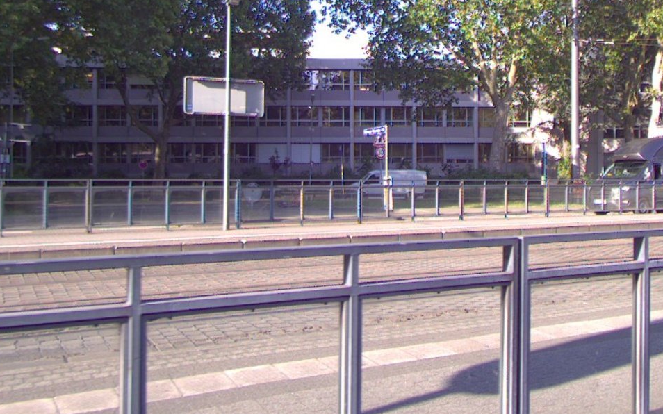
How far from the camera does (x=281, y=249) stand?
38.3ft

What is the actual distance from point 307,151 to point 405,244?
47.7 m

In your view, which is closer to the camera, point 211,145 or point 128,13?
point 128,13

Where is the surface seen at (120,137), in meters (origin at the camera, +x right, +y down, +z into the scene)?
(-17.96, -5.80, 59.56)

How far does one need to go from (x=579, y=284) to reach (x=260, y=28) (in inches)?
1905

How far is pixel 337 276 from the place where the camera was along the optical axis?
9558mm

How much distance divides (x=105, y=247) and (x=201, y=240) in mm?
1432

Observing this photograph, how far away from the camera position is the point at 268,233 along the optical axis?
1174 cm

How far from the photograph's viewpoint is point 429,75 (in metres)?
36.9

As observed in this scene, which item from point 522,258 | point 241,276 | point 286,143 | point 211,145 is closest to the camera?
point 241,276

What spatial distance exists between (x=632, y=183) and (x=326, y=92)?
1661 inches

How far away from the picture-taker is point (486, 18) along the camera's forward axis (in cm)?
3075

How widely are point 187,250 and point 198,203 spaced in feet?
9.51

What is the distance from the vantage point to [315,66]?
59523 mm

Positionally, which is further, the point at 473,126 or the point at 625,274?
the point at 473,126

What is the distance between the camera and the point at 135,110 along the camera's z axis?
2359 inches

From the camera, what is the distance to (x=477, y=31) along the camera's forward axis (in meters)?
30.7

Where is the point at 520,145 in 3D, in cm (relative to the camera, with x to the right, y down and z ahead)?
(1596, -497, 5654)

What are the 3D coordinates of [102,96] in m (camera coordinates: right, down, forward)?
(-19.49, -9.13, 59.34)

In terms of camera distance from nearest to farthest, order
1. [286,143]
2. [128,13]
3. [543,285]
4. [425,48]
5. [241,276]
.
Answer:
[543,285] < [241,276] < [128,13] < [425,48] < [286,143]

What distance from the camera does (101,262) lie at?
10418 millimetres

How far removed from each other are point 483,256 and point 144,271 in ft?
17.7

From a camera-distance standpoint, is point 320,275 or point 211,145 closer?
point 320,275
